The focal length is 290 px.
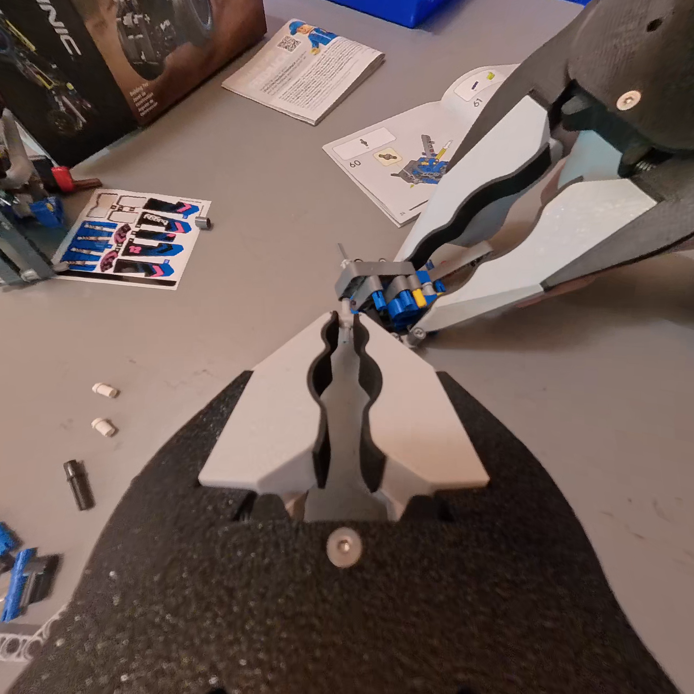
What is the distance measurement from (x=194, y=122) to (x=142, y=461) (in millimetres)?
272

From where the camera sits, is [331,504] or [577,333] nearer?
[331,504]

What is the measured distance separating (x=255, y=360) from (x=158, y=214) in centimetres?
13.7

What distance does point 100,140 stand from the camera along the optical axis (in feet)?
0.730

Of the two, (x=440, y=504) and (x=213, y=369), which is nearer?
(x=440, y=504)

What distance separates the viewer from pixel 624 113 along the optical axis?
0.329ft

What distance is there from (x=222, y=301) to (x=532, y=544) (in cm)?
18.3

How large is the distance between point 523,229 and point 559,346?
96mm

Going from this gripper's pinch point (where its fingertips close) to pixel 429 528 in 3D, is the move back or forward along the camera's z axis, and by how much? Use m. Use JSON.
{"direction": "back", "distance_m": 0.100}

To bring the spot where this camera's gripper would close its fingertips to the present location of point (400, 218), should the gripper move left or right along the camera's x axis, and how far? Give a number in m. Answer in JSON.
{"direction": "right", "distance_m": 0.039}

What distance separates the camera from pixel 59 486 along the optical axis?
13.8 centimetres

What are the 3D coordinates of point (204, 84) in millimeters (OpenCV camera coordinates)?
(-134, -246, 273)

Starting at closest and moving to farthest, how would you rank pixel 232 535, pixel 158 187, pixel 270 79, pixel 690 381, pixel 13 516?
pixel 232 535
pixel 13 516
pixel 690 381
pixel 158 187
pixel 270 79

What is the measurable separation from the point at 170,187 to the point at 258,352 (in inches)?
6.14

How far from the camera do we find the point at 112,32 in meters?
0.198

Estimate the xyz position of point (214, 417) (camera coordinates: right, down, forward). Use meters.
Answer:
(-0.036, 0.019, 0.080)

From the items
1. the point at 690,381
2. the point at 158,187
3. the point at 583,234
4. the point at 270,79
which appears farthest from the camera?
the point at 270,79

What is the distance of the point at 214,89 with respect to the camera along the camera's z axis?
0.271 metres

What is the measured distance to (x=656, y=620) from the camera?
127 millimetres

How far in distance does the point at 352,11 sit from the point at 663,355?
1.558 ft

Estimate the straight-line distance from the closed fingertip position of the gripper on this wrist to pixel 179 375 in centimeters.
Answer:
9.9

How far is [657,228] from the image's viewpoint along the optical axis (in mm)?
98

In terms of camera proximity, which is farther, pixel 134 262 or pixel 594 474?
pixel 134 262

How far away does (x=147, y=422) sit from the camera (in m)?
0.152

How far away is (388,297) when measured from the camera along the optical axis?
0.152 meters

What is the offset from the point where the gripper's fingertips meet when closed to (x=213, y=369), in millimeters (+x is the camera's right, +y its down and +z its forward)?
(-75, 27, 12)

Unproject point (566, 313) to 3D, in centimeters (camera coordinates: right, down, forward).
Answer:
(14.3, -2.2, 19.0)
